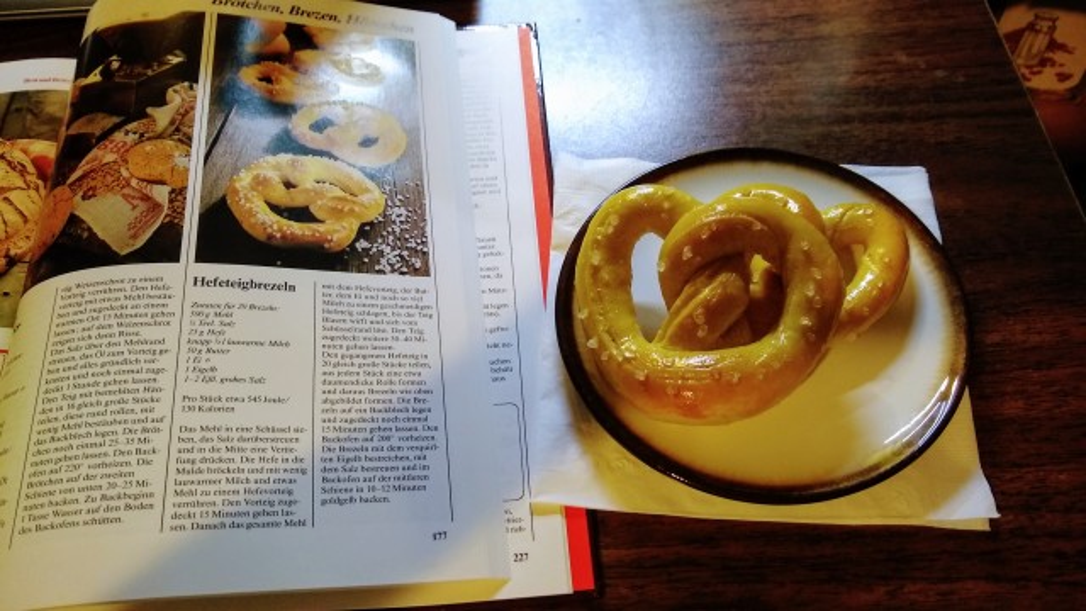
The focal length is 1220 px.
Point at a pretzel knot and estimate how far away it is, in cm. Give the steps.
Position in the image: (730, 297)
Edges: (577, 335), (906, 250)
Size in pixels = sqrt((906 - 577)**2 + (335 - 250)**2) = 340 px
Actual size ~ 13.8 cm
Depth = focal length * actual size / size in pixels = 1220 * 13.8 / 340 = 49.5 cm
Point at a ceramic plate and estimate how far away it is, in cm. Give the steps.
Position in the image: (837, 397)
Edges: (559, 323), (962, 387)
Size in pixels = sqrt((962 - 559)**2 + (387 - 323)**2) = 408 px
Actual size ~ 16.8 cm
Depth = focal length * actual size / size in pixels = 1220 * 16.8 / 408 = 50.2 cm
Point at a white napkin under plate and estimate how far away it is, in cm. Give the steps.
Position in the image: (654, 493)
Edges: (542, 347), (993, 503)
Size in pixels = sqrt((993 - 542)**2 + (503 - 347)**2) = 477 px
Actual size ~ 19.5 cm
Depth = focal length * actual size / size in pixels = 1220 * 19.5 / 477 = 49.9 cm
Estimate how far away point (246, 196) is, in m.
0.555
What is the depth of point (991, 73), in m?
0.629
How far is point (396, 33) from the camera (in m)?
0.624
